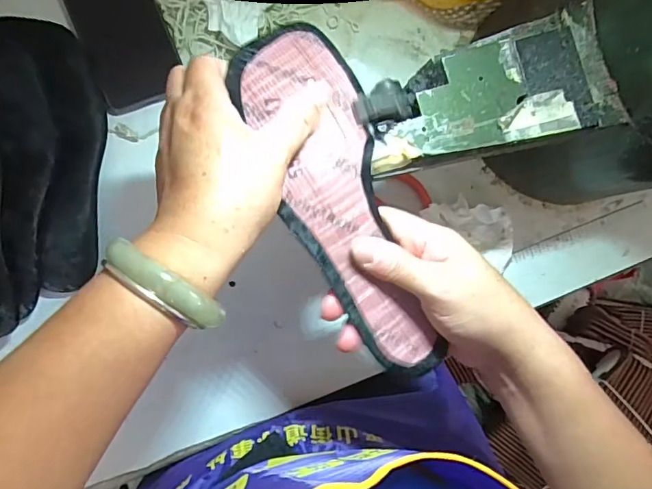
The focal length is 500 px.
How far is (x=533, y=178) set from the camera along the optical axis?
1.747 feet

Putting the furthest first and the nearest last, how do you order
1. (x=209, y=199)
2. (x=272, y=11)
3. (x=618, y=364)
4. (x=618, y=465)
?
1. (x=618, y=364)
2. (x=272, y=11)
3. (x=618, y=465)
4. (x=209, y=199)

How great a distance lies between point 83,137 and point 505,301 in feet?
1.25

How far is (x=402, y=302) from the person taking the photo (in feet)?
1.04

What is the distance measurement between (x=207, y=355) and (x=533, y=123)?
0.34 metres

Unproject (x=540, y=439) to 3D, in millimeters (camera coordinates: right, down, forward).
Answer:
(131, 119, 305)

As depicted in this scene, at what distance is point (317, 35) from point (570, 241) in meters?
0.38

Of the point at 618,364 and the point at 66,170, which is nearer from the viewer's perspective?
the point at 66,170

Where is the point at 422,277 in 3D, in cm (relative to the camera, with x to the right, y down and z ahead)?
(5.6, 1.9, 29.3)

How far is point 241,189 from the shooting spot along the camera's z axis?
0.26 m

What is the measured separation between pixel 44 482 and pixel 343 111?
245 millimetres

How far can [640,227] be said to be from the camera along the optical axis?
0.56 metres

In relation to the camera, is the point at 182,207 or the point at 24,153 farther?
the point at 24,153

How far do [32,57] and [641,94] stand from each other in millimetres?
460

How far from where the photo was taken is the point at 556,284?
53.7 cm

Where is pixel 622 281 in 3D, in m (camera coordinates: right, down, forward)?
(0.825, 0.104, 1.389)

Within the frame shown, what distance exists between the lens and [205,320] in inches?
9.97

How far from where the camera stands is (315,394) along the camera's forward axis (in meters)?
0.49

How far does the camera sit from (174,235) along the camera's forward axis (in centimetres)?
24.7

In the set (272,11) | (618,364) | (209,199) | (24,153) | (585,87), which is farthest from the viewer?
(618,364)

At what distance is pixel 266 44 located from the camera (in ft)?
1.03

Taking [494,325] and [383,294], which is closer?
[494,325]

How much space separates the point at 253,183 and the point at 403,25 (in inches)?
13.69
